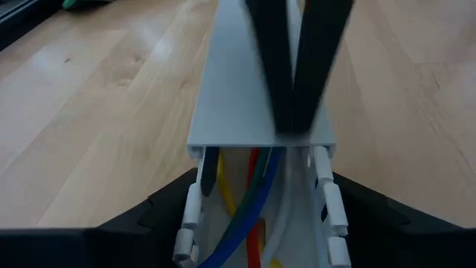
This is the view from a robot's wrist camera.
distance left right from fingers to the flat lid at <238, 97>? left 1.1 centimeters
Can you tell how far the flat lid at <238, 97> is from the camera? 10.0 centimeters
